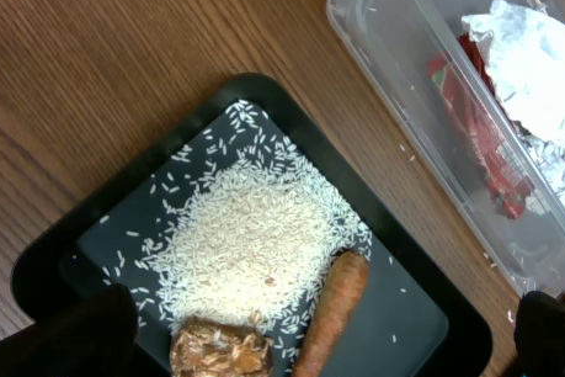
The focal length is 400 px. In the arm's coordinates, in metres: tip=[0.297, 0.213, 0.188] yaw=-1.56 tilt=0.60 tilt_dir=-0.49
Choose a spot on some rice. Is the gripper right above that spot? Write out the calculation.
Rice: pixel (251, 232)
Spot straight below the gripper: (240, 229)
Error right in the picture ≈ 0.008 m
Error up in the picture ≈ -0.002 m
Picture right, in the arm's axes = (cos(yaw), sin(yaw)) = (cos(-1.56), sin(-1.56)) = (0.011, -1.000)
Picture up, in the arm's axes = (-sin(yaw), cos(yaw)) = (1.000, 0.011)
Move = error right × picture right + error up × picture up = 0.008 × (0.011, -1.000) + (-0.002) × (1.000, 0.011) = (-0.002, -0.008) m
New position = tip + move = (0.297, 0.213) + (-0.002, -0.008) = (0.295, 0.205) m
Length of the move = √((-0.002)² + (-0.008)²) = 0.008 m
Lined up (within 0.02 m)? 0.008 < 0.02, so yes
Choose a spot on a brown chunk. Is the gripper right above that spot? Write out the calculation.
Brown chunk: pixel (219, 355)
Spot straight below the gripper: (240, 229)
Error right in the picture ≈ -0.013 m
Error up in the picture ≈ -0.078 m
Picture right, in the arm's axes = (cos(yaw), sin(yaw)) = (cos(-1.56), sin(-1.56)) = (0.011, -1.000)
Picture up, in the arm's axes = (-sin(yaw), cos(yaw)) = (1.000, 0.011)
Move = error right × picture right + error up × picture up = -0.013 × (0.011, -1.000) + (-0.078) × (1.000, 0.011) = (-0.078, 0.012) m
New position = tip + move = (0.297, 0.213) + (-0.078, 0.012) = (0.219, 0.225) m
Length of the move = √((-0.078)² + 0.012²) = 0.079 m
Lined up (within 0.02 m)? 0.079 ≥ 0.02, so no
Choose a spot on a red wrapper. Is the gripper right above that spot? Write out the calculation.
Red wrapper: pixel (488, 153)
Spot straight below the gripper: (240, 229)
Error right in the picture ≈ 0.166 m
Error up in the picture ≈ 0.053 m
Picture right, in the arm's axes = (cos(yaw), sin(yaw)) = (cos(-1.56), sin(-1.56)) = (0.011, -1.000)
Picture up, in the arm's axes = (-sin(yaw), cos(yaw)) = (1.000, 0.011)
Move = error right × picture right + error up × picture up = 0.166 × (0.011, -1.000) + 0.053 × (1.000, 0.011) = (0.055, -0.165) m
New position = tip + move = (0.297, 0.213) + (0.055, -0.165) = (0.352, 0.048) m
Length of the move = √(0.055² + (-0.165)²) = 0.174 m
Lined up (within 0.02 m)? 0.174 ≥ 0.02, so no
